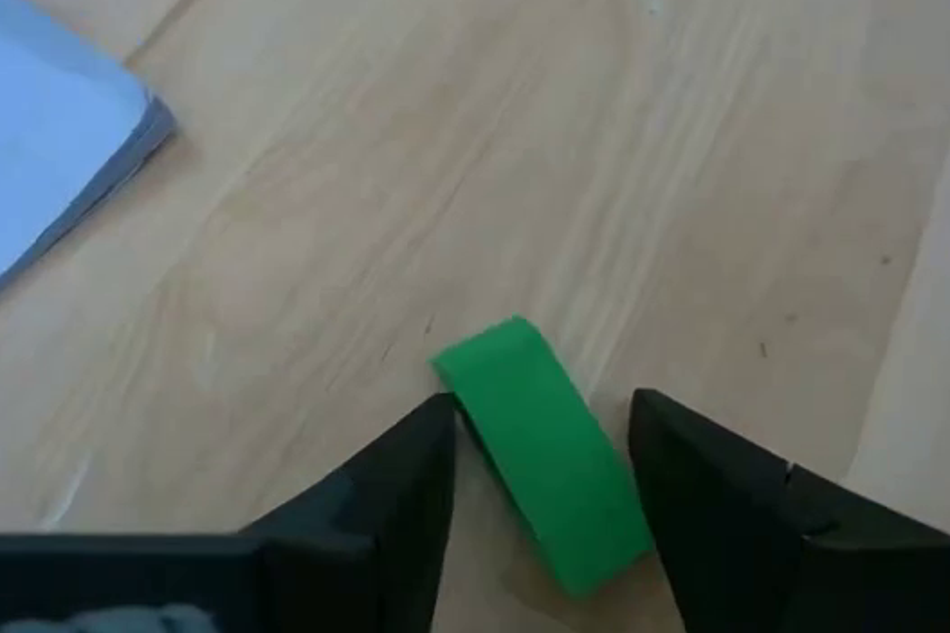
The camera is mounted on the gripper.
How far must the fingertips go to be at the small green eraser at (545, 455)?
About 8 millimetres straight-line.
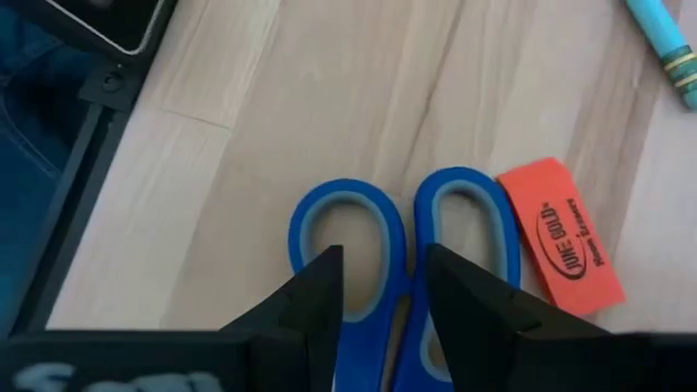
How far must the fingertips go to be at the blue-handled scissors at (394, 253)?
About 6 millimetres straight-line.
